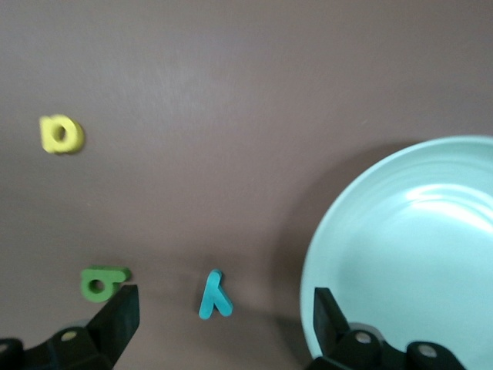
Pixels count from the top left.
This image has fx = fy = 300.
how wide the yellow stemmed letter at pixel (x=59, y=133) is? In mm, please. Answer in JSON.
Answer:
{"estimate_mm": 29}
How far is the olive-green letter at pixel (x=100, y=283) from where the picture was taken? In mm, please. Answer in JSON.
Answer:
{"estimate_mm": 218}
